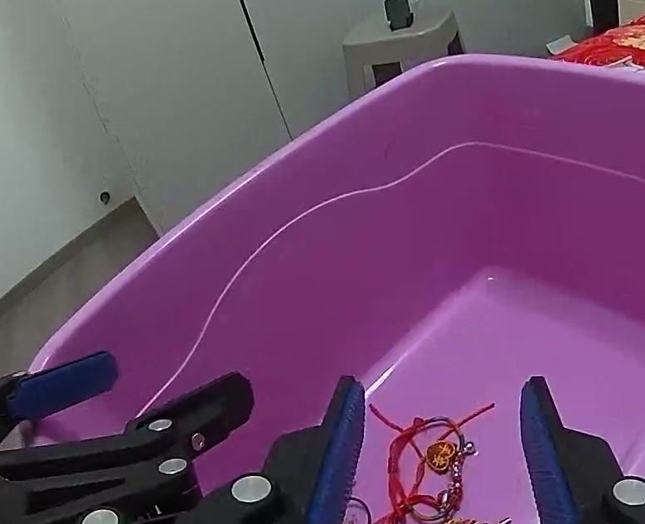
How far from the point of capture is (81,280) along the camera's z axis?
180.0 centimetres

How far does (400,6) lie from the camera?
124.4cm

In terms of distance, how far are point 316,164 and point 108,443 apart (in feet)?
0.712

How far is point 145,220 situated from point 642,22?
5.858 feet

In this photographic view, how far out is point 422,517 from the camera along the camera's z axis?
0.276m

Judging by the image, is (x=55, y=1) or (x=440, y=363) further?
(x=55, y=1)

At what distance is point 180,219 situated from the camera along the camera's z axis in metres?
1.587

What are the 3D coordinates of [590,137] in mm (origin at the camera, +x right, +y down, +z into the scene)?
(163, -80, 277)

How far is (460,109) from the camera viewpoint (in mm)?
341

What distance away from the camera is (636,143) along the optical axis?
0.252m

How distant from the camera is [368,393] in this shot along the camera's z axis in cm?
36.9

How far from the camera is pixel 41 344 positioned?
5.275 feet

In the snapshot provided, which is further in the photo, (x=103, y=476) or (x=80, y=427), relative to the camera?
(x=80, y=427)

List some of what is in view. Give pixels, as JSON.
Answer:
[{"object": "red cord bracelet", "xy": [419, 471]}]

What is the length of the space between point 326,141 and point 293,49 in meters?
1.331

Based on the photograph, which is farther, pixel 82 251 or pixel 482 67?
pixel 82 251

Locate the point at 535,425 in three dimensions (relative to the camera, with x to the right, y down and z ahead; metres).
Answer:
(0.045, 0.036, 0.100)

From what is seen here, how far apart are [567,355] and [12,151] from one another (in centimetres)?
203.6
